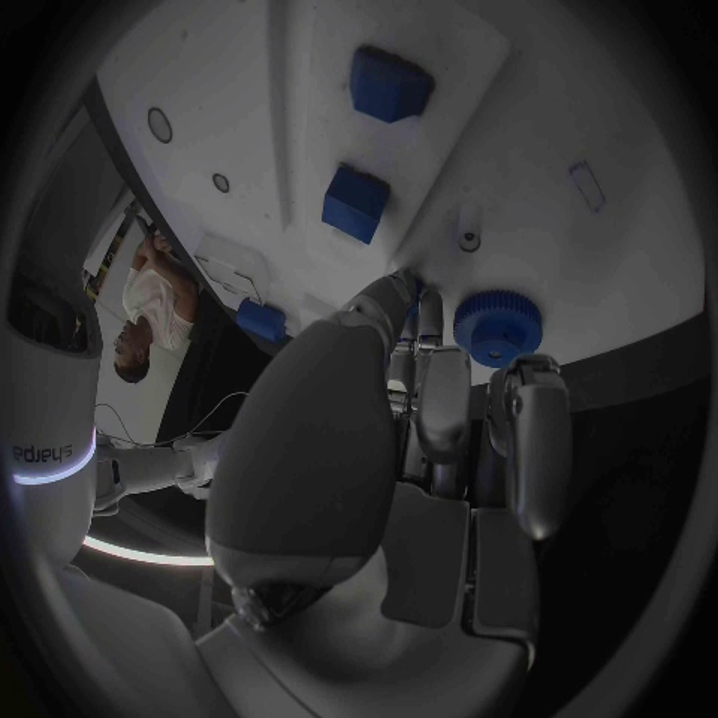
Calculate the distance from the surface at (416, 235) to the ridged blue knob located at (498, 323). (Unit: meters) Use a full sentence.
The ridged blue knob located at (498, 323) lies at a distance from the surface at (416, 235) of about 0.064m.
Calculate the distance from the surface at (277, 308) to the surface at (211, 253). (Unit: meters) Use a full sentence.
The surface at (211, 253) lies at a distance from the surface at (277, 308) of about 0.104m.
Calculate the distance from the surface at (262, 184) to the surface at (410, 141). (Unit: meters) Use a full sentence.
The surface at (410, 141) lies at a distance from the surface at (262, 184) of about 0.073m.
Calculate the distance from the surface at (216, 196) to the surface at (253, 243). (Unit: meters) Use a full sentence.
The surface at (253, 243) lies at a distance from the surface at (216, 196) of about 0.047m.
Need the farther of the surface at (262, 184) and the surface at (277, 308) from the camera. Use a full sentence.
Of the surface at (262, 184) and the surface at (277, 308), the more remote from the camera is the surface at (277, 308).
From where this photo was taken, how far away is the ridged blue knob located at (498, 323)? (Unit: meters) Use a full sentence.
By my estimate, the ridged blue knob located at (498, 323) is 0.103m from the camera.
